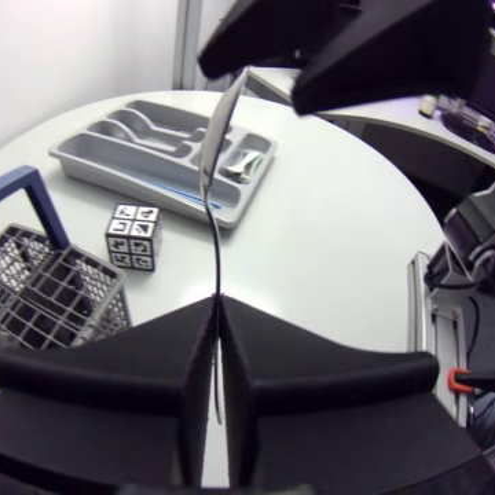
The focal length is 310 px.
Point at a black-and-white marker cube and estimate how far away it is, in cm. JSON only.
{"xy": [134, 234], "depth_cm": 35.9}
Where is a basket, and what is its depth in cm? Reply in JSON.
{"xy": [35, 293], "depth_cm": 21.9}
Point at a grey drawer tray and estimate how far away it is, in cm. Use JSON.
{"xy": [134, 151], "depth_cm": 52.3}
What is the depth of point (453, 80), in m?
0.07
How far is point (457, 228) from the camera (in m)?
0.30
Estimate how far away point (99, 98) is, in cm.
89.9
